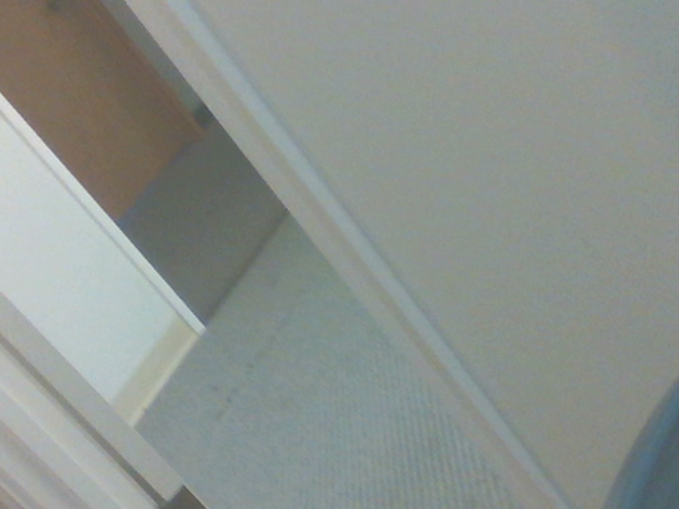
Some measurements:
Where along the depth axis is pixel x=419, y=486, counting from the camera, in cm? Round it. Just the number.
193

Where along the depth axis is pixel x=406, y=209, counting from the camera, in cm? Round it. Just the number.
86

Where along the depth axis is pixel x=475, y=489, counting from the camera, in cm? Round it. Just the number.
183

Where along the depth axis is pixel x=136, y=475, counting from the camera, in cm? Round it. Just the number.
171

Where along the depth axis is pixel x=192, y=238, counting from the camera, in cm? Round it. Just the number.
376

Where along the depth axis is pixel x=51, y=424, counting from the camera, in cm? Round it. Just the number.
164

